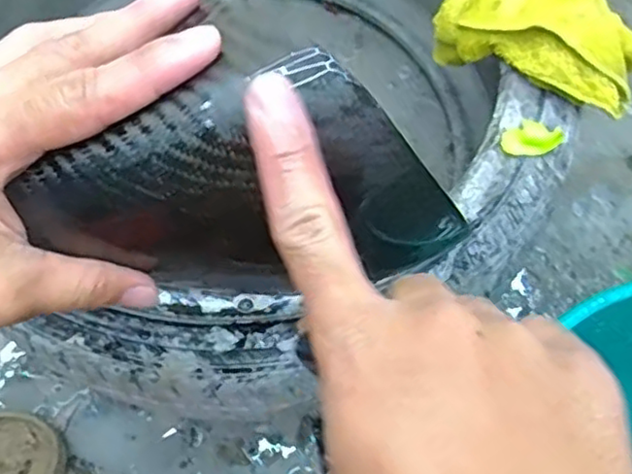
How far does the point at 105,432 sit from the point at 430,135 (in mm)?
481

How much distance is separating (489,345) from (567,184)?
2.040 feet

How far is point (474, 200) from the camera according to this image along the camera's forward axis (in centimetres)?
50.1

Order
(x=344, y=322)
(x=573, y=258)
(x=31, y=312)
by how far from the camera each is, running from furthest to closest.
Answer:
(x=573, y=258), (x=31, y=312), (x=344, y=322)

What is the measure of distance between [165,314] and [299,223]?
293mm

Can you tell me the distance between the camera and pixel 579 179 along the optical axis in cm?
74.9

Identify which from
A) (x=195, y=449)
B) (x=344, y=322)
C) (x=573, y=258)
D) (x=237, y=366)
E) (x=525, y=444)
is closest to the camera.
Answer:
(x=525, y=444)

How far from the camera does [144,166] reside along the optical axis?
222mm

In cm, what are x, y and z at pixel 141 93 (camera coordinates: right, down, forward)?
(-5.7, -4.7, 21.6)

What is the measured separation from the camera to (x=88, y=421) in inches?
26.11

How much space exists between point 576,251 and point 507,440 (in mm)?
632

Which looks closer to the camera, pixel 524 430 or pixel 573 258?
pixel 524 430

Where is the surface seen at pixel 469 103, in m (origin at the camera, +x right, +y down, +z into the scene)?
(0.181, -0.157, 0.781)

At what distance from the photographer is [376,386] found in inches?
6.83

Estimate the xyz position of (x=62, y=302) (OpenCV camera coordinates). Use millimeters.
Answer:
(-96, 25, 252)

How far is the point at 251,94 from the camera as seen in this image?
20.1 cm

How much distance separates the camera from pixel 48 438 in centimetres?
62.9

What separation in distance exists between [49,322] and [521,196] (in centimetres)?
35.6

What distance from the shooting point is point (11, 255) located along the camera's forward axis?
238 mm

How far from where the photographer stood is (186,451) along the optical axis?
2.152 feet

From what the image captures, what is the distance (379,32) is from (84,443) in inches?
22.70

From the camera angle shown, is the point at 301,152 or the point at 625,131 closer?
the point at 301,152

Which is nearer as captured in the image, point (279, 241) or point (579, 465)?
point (579, 465)
